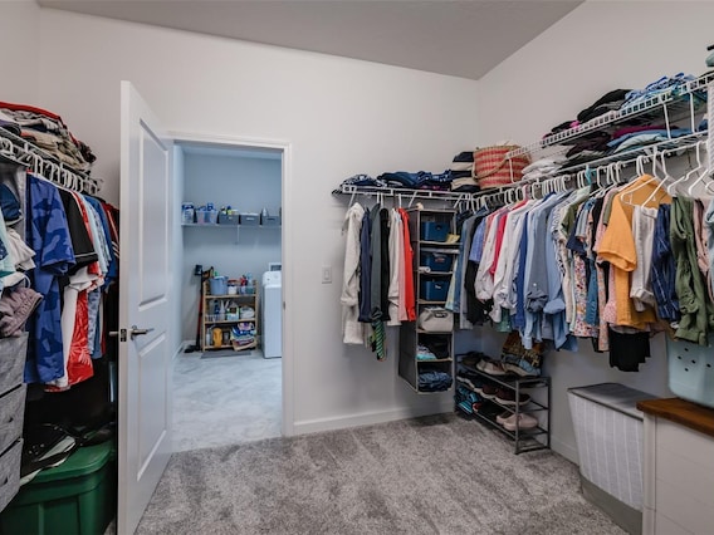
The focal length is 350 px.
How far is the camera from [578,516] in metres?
1.71

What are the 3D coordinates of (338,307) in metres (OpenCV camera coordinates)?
(-0.14, 0.29, 2.59)

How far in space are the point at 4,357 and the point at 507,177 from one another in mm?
2681

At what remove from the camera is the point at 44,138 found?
1.44 meters

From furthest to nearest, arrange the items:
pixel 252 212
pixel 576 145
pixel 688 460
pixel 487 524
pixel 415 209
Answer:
pixel 252 212 → pixel 415 209 → pixel 576 145 → pixel 487 524 → pixel 688 460

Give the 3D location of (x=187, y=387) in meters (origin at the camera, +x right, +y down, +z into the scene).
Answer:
(-1.68, 1.19, 3.38)

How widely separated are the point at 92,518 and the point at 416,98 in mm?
3203

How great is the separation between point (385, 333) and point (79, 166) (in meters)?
2.05

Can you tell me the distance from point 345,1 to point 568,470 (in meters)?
3.05

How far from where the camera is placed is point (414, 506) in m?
1.76

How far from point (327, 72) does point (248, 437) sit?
2.69 meters

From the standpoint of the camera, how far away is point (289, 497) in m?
1.79

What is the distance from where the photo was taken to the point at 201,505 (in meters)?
1.72

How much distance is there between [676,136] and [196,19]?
265cm

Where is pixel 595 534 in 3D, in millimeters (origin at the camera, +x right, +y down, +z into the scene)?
(1057, 1190, 1605)

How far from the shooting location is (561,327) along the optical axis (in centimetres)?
177

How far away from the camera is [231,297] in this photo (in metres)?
4.78

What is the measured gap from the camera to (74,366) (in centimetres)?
132

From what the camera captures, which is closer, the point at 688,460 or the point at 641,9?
the point at 688,460

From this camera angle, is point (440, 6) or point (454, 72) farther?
point (454, 72)

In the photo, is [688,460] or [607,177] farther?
[607,177]

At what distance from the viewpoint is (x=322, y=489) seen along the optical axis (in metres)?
1.87

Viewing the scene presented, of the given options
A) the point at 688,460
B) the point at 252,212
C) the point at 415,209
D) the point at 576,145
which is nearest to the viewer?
the point at 688,460
